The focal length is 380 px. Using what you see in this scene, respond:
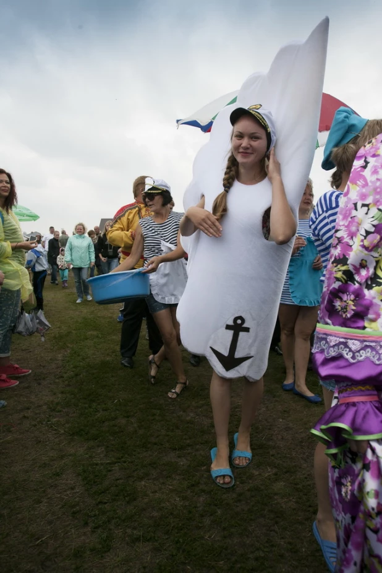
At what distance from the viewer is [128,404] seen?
126 inches

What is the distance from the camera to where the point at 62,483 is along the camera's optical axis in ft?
7.18

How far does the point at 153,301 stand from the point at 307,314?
1.39 metres

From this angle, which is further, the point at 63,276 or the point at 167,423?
the point at 63,276

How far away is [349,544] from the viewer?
1009 millimetres

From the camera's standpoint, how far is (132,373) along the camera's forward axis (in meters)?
4.00

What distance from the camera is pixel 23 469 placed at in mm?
2318

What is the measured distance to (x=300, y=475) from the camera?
2.25 m

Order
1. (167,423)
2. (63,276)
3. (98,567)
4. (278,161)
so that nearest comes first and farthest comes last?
1. (98,567)
2. (278,161)
3. (167,423)
4. (63,276)

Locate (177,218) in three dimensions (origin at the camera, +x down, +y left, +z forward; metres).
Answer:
(-0.64, 0.13, 3.59)

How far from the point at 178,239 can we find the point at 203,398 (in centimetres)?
141

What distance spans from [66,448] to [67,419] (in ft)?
1.46

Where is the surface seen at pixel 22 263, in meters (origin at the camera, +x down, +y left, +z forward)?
(-0.23, 1.67, 3.75)

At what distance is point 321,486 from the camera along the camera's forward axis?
1.57 m

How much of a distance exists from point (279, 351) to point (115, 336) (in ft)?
7.91

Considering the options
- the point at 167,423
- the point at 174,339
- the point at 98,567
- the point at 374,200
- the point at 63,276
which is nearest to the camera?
the point at 374,200

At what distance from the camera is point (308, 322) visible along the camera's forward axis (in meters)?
3.39

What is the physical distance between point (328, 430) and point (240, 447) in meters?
1.51

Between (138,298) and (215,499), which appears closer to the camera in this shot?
(215,499)

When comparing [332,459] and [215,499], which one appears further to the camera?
[215,499]

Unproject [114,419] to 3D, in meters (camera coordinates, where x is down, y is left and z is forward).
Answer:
(1.04, 0.60, 2.96)

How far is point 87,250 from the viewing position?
8.94 m

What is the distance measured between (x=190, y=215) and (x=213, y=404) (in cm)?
111
